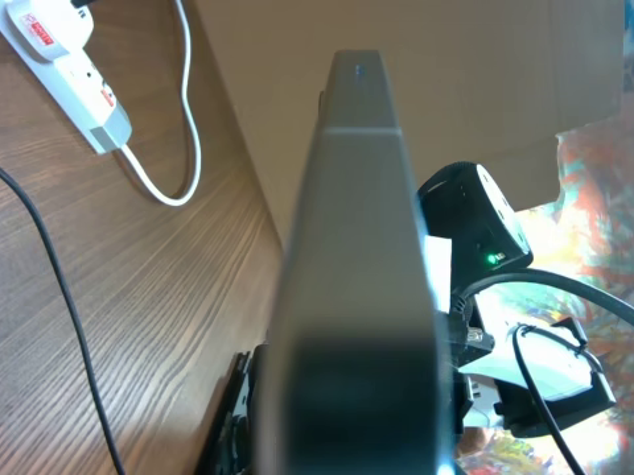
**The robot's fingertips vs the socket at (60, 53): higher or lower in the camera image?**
lower

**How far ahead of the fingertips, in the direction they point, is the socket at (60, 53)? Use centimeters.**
~32.4 cm

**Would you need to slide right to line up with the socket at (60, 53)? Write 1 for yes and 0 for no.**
0

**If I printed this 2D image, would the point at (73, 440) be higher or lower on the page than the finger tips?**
lower

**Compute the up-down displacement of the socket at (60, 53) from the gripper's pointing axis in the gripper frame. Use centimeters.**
up by 5.5 cm

